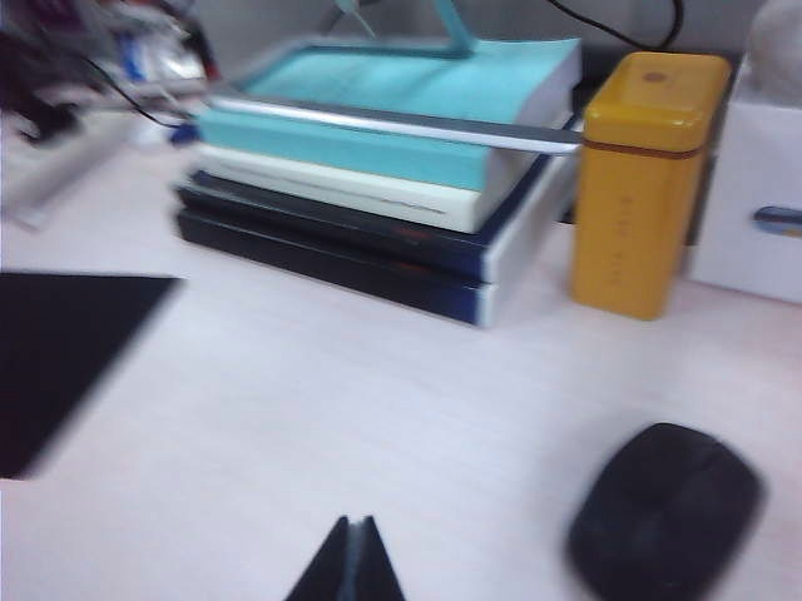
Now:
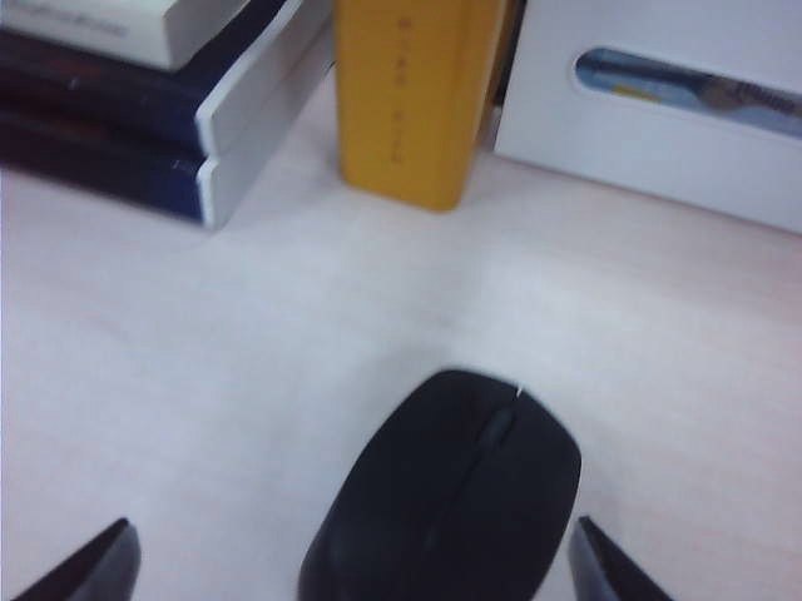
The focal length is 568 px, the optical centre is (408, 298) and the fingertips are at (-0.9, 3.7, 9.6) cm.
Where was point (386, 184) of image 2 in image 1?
[605, 300]
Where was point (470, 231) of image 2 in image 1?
[670, 333]
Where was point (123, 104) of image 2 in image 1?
[443, 254]
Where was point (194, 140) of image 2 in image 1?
[484, 275]
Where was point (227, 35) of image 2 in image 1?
[501, 211]
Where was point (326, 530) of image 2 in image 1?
[586, 512]
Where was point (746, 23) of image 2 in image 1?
out of view
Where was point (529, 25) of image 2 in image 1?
[714, 194]
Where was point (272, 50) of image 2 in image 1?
[530, 218]
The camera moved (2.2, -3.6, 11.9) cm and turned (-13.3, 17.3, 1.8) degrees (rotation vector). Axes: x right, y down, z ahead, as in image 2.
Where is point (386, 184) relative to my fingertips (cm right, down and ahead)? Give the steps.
Match in image 1: (605, 300)
Lens distortion: small
Corrected for the turn = (605, 300) rotated by (13.3, -17.3, -1.8) degrees = (426, 165)
Parallax in x = 426 − 386 = 40 px
Pixels from centre = 426 − 408 = 18 px
Depth = (focal length × move right − pixels from centre × move ahead) ÷ parallax = (568 × 2.2 − 18 × 11.9) ÷ 40 = (1249.6 − 214.2) ÷ 40 = 1035.4 ÷ 40 = 25.9 cm
Right of the camera = (x − centre x) × depth ÷ focal length = (386 − 408) × 25.9 ÷ 568 = -1.0 cm
Down from the camera = (y − centre y) × depth ÷ focal length = (184 − 298) × 25.9 ÷ 568 = -5.2 cm
Offset = (right, down, depth) − fingertips = (-1.0, -5.2, 25.9) − (-0.9, 3.7, 9.6) = (-0.1, -8.9, 16.3) cm
Is that point where the fingertips would close? no
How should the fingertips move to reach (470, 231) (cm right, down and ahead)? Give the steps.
Match in image 1: (670, 333)
Lens distortion: small
Corrected for the turn = (670, 333) rotated by (13.3, -17.3, -1.8) degrees = (483, 197)
Parallax in y = 197 − 231 = -34 px
Pixels from centre = 197 − 298 = -101 px
Depth = (focal length × move down − pixels from centre × move ahead) ÷ parallax = (568 × (-3.6) − (-101) × 11.9) ÷ (-34) = (-2044.8 − (-1201.9)) ÷ (-34) = -842.9 ÷ (-34) = 24.8 cm
Right of the camera = (x − centre x) × depth ÷ focal length = (470 − 408) × 24.8 ÷ 568 = 2.7 cm
Down from the camera = (y − centre y) × depth ÷ focal length = (231 − 298) × 24.8 ÷ 568 = -2.9 cm
Offset = (right, down, depth) − fingertips = (2.7, -2.9, 24.8) − (-0.9, 3.7, 9.6) = (3.6, -6.6, 15.2) cm
Is that point where the fingertips would close? no
